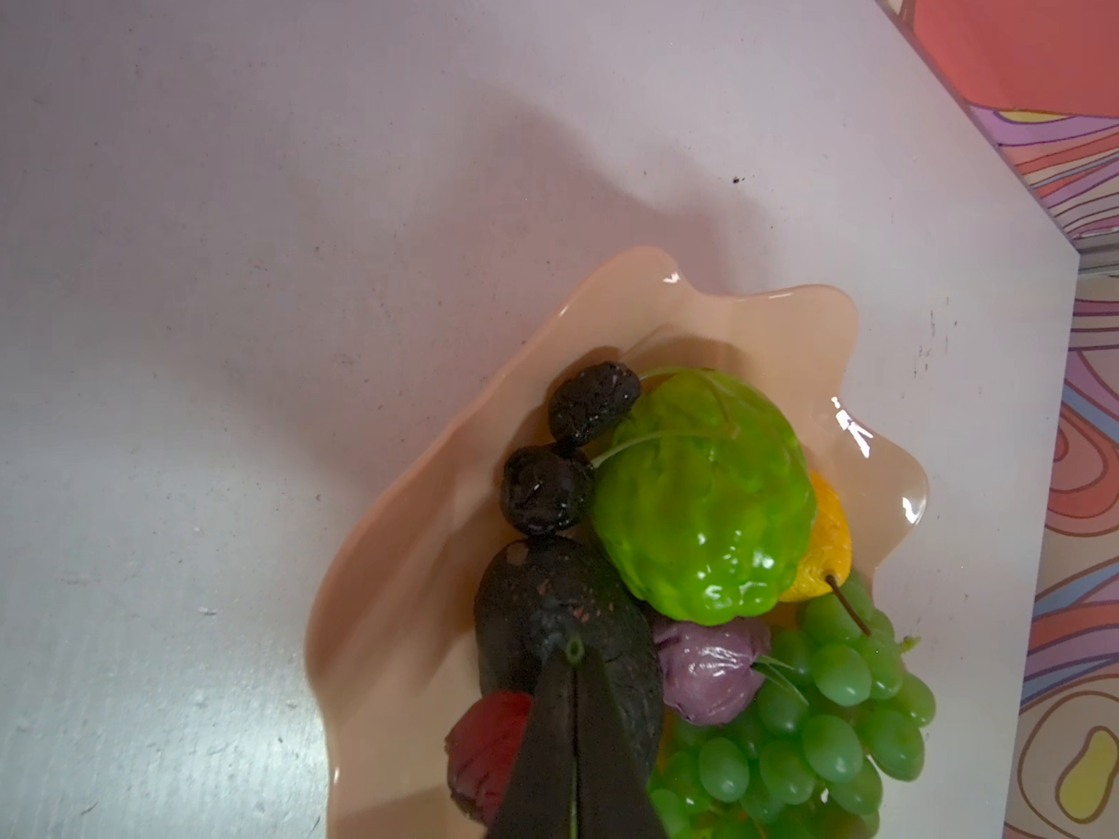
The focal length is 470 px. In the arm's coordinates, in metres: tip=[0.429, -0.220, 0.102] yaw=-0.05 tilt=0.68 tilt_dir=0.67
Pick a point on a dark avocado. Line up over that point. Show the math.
Dark avocado: at (554, 592)
Spot straight below the gripper: (488, 607)
Error right in the image: about 0.017 m
Error up in the image: about 0.003 m
Image right, in the arm's axes = (cos(yaw), sin(yaw)) = (cos(-0.05), sin(-0.05)) = (0.999, -0.050)
Image up, in the arm's axes = (-sin(yaw), cos(yaw)) = (0.050, 0.999)
Move = error right * image right + error up * image up = 0.017 * (0.999, -0.050) + 0.003 * (0.050, 0.999) = (0.017, 0.002) m
Target = tip + move = (0.429, -0.220) + (0.017, 0.002) = (0.446, -0.218) m
Distance to move = sqrt(0.017^2 + 0.002^2) = 0.017 m
Lined up to begin with (within 0.02 m)? 0.017 < 0.02, so yes
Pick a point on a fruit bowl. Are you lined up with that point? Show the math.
Fruit bowl: at (801, 319)
Spot straight below the gripper: (488, 607)
Error right in the image: about 0.114 m
Error up in the image: about 0.079 m
Image right, in the arm's axes = (cos(yaw), sin(yaw)) = (cos(-0.05), sin(-0.05)) = (0.999, -0.050)
Image up, in the arm's axes = (-sin(yaw), cos(yaw)) = (0.050, 0.999)
Move = error right * image right + error up * image up = 0.114 * (0.999, -0.050) + 0.079 * (0.050, 0.999) = (0.118, 0.073) m
Target = tip + move = (0.429, -0.220) + (0.118, 0.073) = (0.547, -0.147) m
Distance to move = sqrt(0.118^2 + 0.073^2) = 0.139 m
Lined up (within 0.02 m)? 0.139 >= 0.02, so no
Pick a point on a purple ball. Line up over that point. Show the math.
Purple ball: at (708, 656)
Spot straight below the gripper: (488, 607)
Error right in the image: about 0.081 m
Error up in the image: about -0.033 m
Image right, in the arm's axes = (cos(yaw), sin(yaw)) = (cos(-0.05), sin(-0.05)) = (0.999, -0.050)
Image up, in the arm's axes = (-sin(yaw), cos(yaw)) = (0.050, 0.999)
Move = error right * image right + error up * image up = 0.081 * (0.999, -0.050) + (-0.033) * (0.050, 0.999) = (0.079, -0.037) m
Target = tip + move = (0.429, -0.220) + (0.079, -0.037) = (0.508, -0.257) m
Distance to move = sqrt(0.079^2 + (-0.037)^2) = 0.087 m
Lined up to begin with (within 0.02 m)? 0.087 >= 0.02, so no
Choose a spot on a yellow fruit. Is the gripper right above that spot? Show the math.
Yellow fruit: at (825, 561)
Spot straight below the gripper: (488, 607)
Error right in the image: about 0.113 m
Error up in the image: about 0.000 m
Image right, in the arm's axes = (cos(yaw), sin(yaw)) = (cos(-0.05), sin(-0.05)) = (0.999, -0.050)
Image up, in the arm's axes = (-sin(yaw), cos(yaw)) = (0.050, 0.999)
Move = error right * image right + error up * image up = 0.113 * (0.999, -0.050) + 0.000 * (0.050, 0.999) = (0.113, -0.006) m
Target = tip + move = (0.429, -0.220) + (0.113, -0.006) = (0.542, -0.226) m
Distance to move = sqrt(0.113^2 + (-0.006)^2) = 0.113 m
Lined up (within 0.02 m)? 0.113 >= 0.02, so no
